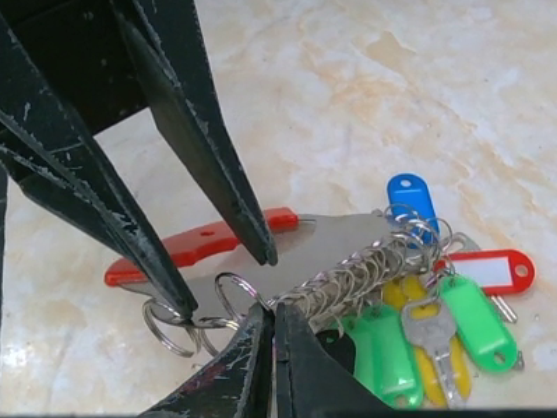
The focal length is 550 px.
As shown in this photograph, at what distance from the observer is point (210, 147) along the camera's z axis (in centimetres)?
15.1

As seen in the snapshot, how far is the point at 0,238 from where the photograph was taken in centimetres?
30.7

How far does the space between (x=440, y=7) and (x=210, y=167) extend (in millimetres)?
302

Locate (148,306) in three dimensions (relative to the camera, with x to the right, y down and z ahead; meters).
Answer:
(-0.060, 0.045, 0.251)

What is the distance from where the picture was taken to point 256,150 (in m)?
0.318

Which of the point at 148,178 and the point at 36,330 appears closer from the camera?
the point at 36,330

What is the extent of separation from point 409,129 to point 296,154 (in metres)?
0.069

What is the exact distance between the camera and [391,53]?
0.363 meters

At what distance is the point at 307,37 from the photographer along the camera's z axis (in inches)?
14.81

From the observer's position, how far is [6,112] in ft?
0.426

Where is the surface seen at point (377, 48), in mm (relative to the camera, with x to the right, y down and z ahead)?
(66, -106, 367)

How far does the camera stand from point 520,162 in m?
0.307

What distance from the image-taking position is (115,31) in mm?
164

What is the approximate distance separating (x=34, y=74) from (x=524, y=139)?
0.899 feet

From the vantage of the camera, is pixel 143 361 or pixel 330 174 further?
pixel 330 174

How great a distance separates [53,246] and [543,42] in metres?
0.332

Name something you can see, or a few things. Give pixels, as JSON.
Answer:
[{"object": "keyring", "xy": [363, 277]}]

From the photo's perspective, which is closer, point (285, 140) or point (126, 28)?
point (126, 28)
